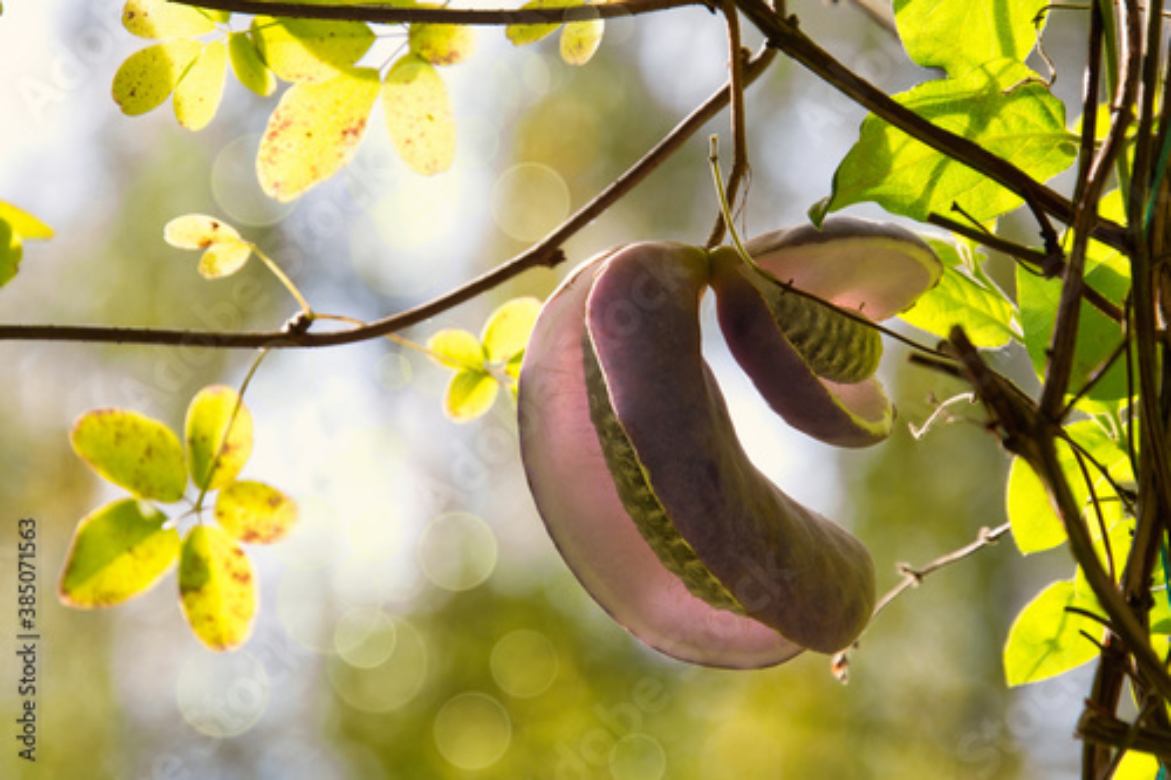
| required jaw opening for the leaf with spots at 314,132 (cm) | 2.1 |
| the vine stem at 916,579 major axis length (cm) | 5.0 |
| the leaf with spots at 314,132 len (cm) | 3.7 |
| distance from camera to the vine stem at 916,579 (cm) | 38.7 |
